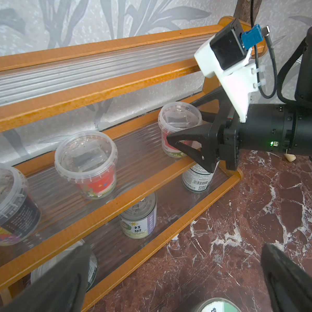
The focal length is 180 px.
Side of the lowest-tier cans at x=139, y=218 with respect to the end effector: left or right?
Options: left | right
left
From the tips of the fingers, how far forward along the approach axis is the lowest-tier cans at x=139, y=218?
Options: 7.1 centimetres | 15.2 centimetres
15.2 centimetres
